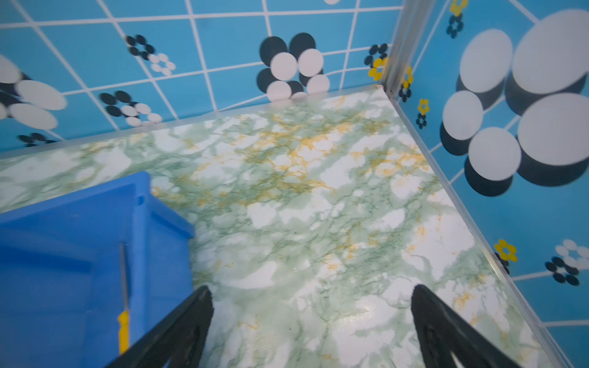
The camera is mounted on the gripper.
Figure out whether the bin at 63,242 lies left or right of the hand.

left

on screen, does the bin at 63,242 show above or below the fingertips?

above

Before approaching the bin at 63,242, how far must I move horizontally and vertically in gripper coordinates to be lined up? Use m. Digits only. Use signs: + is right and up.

(-0.289, -0.090)

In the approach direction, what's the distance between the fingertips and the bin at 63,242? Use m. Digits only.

0.132

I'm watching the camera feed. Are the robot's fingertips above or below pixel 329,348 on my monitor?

above

